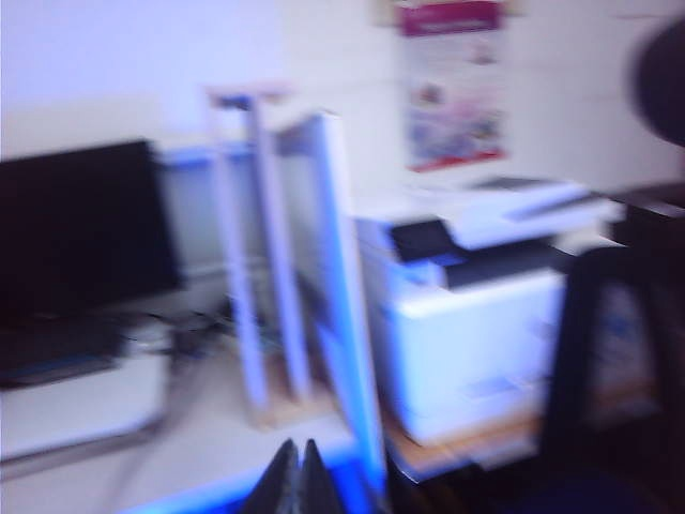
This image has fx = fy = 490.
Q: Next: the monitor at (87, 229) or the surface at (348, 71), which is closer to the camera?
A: the monitor at (87, 229)
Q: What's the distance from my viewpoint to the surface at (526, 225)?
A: 774 millimetres
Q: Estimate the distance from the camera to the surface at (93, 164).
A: 966 millimetres
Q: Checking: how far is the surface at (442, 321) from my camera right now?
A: 683 millimetres
